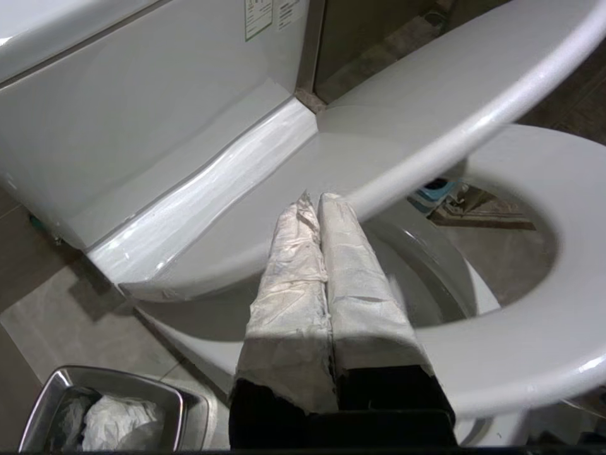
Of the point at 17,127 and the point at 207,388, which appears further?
the point at 207,388

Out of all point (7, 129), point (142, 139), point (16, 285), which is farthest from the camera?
point (16, 285)

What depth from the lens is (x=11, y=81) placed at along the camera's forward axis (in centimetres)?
31.3

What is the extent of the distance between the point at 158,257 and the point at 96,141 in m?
0.19

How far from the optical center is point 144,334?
942 millimetres

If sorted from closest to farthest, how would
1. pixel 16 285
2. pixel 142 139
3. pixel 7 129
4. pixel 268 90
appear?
pixel 7 129 < pixel 142 139 < pixel 268 90 < pixel 16 285

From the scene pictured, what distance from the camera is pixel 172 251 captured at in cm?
56.5

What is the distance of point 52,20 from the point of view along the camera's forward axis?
0.32 m

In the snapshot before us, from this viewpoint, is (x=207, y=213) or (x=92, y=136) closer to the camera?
(x=92, y=136)

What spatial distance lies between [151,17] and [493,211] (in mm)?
933

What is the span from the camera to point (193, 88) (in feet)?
1.64

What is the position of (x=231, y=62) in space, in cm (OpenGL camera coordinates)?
(-9.3, 21.5, -52.9)

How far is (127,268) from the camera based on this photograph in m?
0.55

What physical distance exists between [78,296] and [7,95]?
770mm

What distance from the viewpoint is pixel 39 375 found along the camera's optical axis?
863mm

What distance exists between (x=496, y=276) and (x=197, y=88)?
35.01 inches

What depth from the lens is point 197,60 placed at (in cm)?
47.3

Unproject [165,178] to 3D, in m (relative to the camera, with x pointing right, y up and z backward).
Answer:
(-0.201, 0.071, -0.582)

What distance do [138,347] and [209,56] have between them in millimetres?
713

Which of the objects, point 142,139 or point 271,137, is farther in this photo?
point 271,137

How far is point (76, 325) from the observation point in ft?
3.06

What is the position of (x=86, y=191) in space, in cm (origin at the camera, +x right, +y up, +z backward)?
(-25.8, 4.3, -46.8)

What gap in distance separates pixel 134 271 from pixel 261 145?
0.27 m
